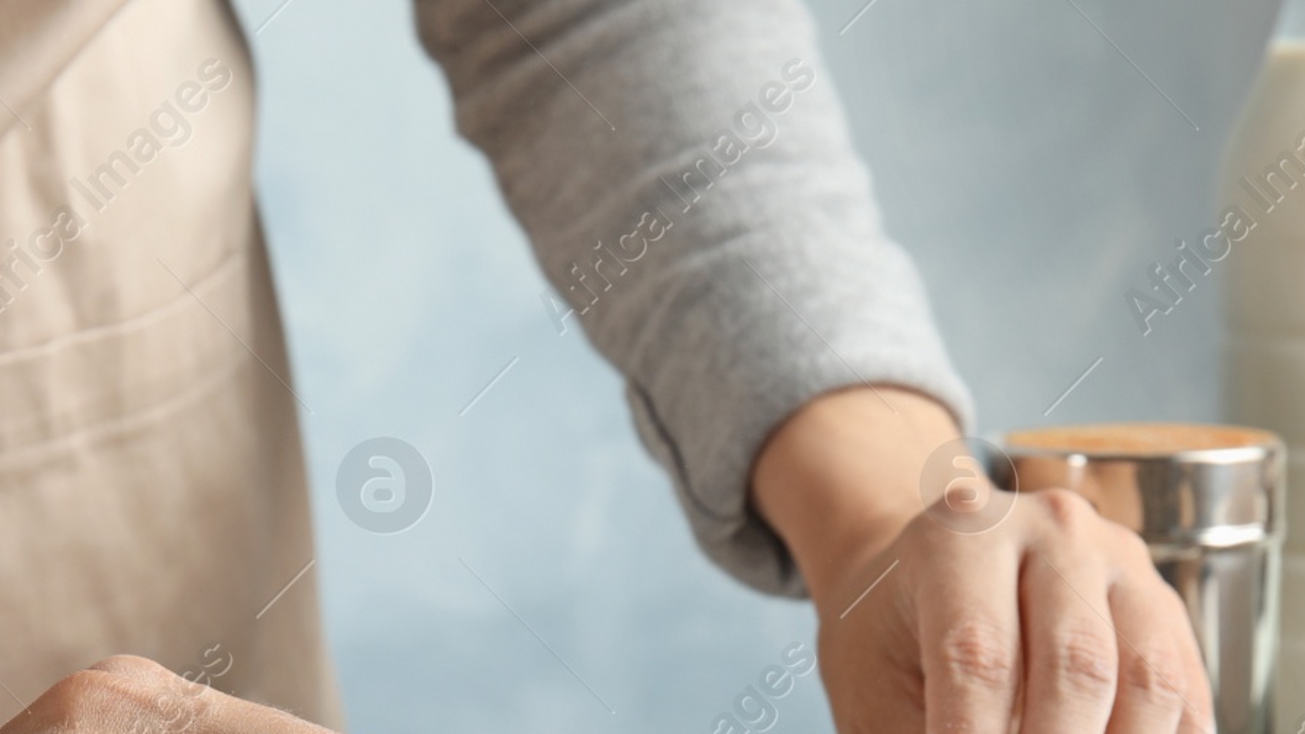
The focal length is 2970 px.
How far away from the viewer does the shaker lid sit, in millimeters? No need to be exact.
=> 731 millimetres
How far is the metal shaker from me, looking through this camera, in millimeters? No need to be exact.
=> 736 millimetres
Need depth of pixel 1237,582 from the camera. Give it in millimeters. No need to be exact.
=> 745 millimetres
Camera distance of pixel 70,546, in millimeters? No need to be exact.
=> 713 millimetres
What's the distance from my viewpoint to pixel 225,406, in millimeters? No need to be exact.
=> 754 millimetres
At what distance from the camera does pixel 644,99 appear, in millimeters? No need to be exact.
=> 747 millimetres
